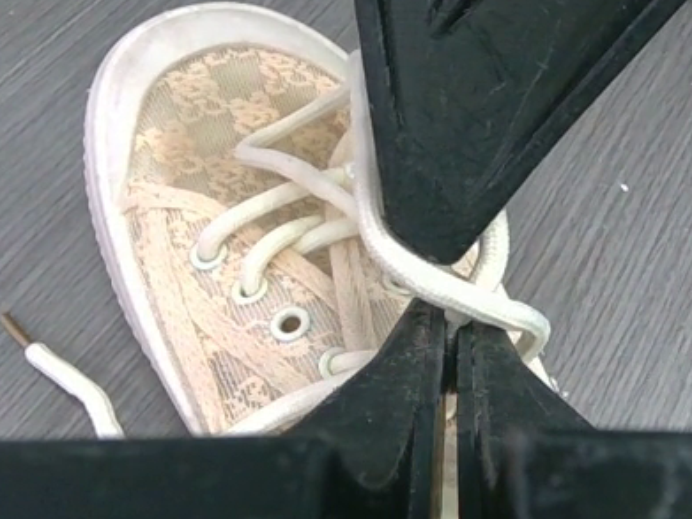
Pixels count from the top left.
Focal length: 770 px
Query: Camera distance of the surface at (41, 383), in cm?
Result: 22.8
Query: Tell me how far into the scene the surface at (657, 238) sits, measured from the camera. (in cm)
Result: 24.5
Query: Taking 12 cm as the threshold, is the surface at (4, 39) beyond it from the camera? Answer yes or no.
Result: yes
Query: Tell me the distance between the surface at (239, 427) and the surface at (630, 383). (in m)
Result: 0.122
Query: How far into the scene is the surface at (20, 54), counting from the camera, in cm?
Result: 28.7
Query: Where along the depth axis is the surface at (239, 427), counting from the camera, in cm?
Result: 16.4
